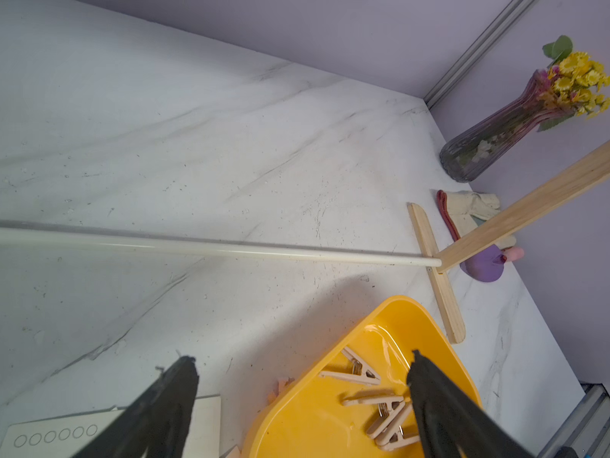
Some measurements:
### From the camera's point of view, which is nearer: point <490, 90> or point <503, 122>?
Point <503, 122>

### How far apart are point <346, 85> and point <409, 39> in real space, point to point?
17.0 centimetres

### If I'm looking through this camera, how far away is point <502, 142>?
51.9 centimetres

